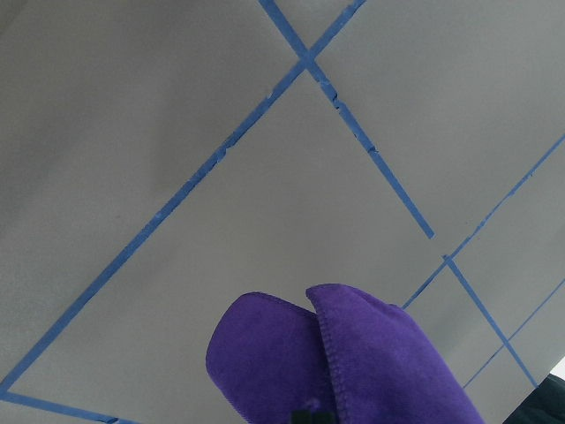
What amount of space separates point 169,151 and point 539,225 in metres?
0.654

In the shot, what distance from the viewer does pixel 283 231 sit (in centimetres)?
42.9

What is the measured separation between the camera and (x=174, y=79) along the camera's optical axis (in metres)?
0.307

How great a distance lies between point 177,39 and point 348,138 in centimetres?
19.0

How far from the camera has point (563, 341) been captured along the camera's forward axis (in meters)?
1.072

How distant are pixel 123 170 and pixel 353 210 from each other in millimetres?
252

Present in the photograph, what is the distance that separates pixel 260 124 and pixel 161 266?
0.157m

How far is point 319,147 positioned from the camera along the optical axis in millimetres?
401

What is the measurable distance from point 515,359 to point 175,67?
101.1cm

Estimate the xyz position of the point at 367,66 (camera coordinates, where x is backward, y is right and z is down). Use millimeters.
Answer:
(-385, 79, -139)

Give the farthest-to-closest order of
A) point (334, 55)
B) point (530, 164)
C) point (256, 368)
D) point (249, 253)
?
point (530, 164) → point (249, 253) → point (334, 55) → point (256, 368)

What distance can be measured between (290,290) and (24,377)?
0.880 ft

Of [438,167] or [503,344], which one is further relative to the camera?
[503,344]

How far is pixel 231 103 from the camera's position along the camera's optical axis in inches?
13.29

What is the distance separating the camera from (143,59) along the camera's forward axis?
0.291m

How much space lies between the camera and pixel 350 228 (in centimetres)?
47.6

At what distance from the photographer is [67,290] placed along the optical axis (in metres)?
0.343

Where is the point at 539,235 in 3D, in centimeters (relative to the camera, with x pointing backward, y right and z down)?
(-72.0, 45.1, 3.7)

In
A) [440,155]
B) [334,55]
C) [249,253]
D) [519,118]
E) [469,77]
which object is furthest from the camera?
[519,118]

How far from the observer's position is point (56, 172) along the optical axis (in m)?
0.297

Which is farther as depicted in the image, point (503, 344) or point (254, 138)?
point (503, 344)

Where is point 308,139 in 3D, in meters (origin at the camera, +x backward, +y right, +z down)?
(-0.390, 0.024, -0.072)
